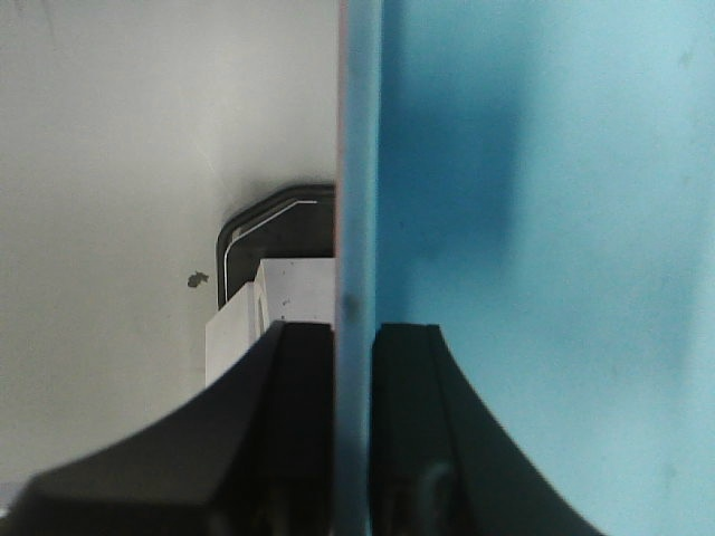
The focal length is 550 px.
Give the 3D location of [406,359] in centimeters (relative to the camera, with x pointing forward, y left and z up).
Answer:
(9.8, -1.1, -2.1)

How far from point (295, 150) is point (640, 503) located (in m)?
0.902

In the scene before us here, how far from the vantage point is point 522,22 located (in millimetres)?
152

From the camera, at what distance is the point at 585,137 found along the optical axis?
0.156m

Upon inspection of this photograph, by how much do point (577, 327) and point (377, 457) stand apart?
0.102 m

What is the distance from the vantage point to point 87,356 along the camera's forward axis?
3.317ft

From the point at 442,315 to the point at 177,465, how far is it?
0.105 meters

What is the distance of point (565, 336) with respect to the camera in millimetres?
161

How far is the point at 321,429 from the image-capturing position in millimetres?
86

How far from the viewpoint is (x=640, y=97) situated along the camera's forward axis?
15.7 centimetres

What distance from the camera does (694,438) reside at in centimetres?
17.3

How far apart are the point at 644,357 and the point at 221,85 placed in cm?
86.9

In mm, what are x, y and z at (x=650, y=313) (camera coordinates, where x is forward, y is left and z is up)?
(163, -91, -21)

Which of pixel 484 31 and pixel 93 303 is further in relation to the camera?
pixel 93 303

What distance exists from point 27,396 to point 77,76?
0.606 metres

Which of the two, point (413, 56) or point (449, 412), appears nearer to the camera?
point (449, 412)

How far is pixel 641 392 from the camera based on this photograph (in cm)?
16.5

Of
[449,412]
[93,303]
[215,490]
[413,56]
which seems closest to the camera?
[215,490]

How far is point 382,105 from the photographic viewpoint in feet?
0.499

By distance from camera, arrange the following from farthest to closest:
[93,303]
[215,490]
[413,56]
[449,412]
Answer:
[93,303] > [413,56] > [449,412] > [215,490]

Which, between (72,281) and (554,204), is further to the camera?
(72,281)

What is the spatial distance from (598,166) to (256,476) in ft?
0.425

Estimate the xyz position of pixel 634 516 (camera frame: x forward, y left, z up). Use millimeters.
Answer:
(174, -92, -87)
